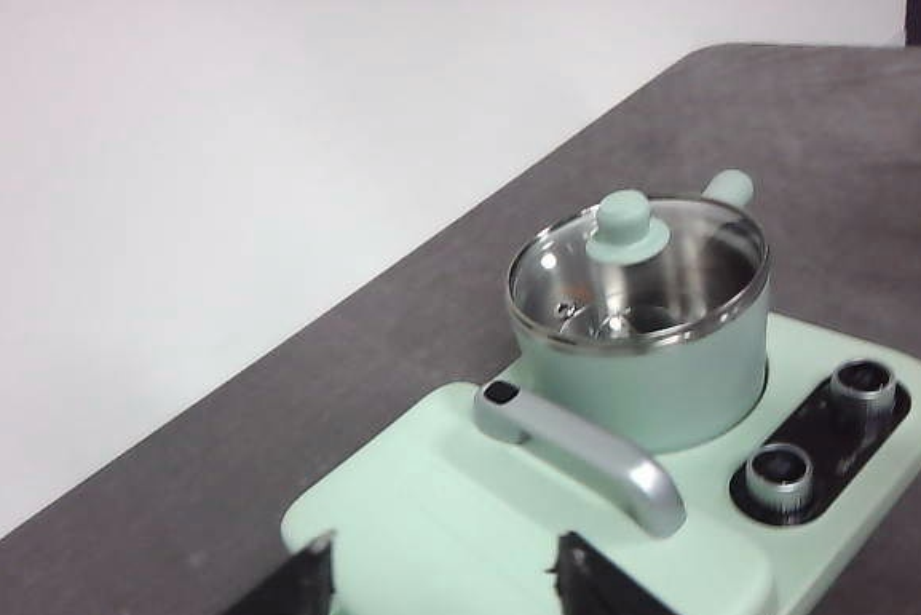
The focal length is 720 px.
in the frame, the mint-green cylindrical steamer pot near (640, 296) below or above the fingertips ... above
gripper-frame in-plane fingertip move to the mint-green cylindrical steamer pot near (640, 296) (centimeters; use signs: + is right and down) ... +12, +3
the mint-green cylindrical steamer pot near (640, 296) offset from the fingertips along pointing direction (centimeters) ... 32
